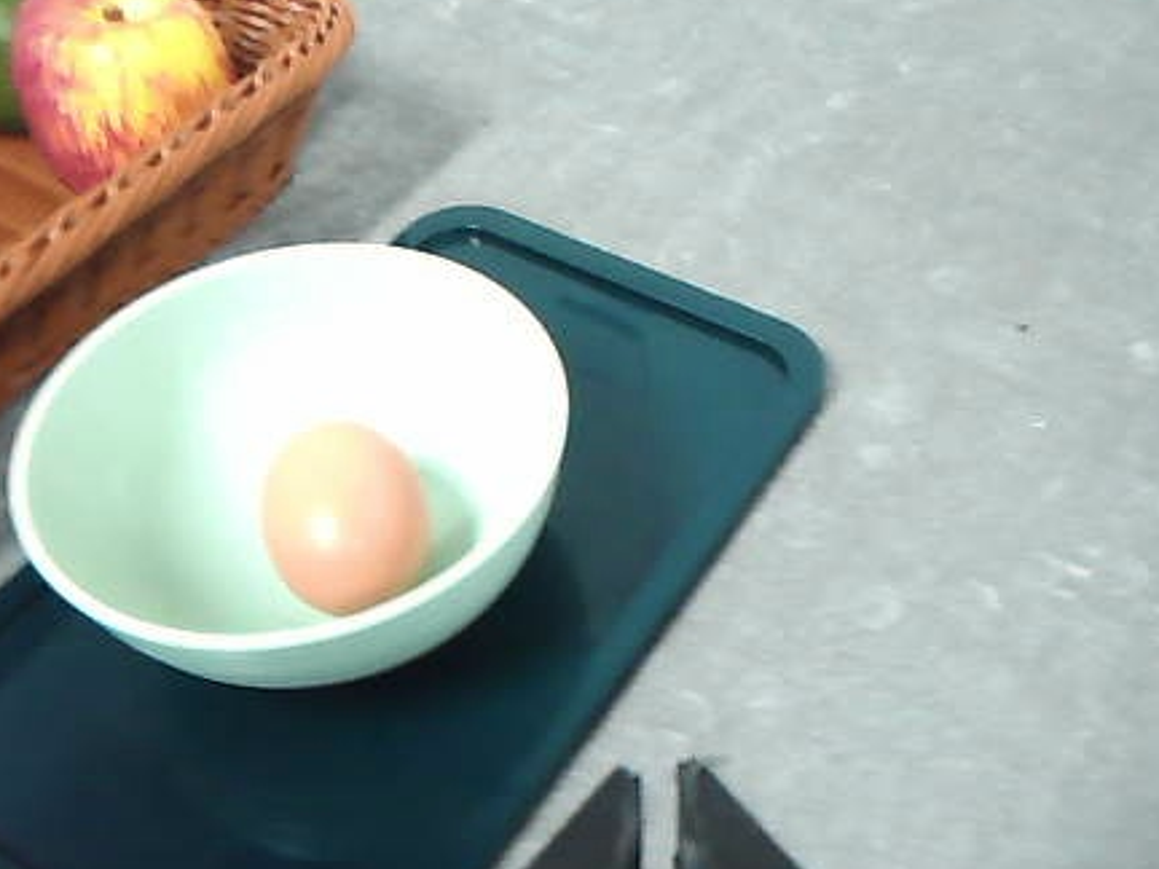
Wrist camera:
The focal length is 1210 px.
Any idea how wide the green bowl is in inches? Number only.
5.1

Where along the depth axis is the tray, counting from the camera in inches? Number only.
14.6

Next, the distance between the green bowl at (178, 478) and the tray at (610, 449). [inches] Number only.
4.8

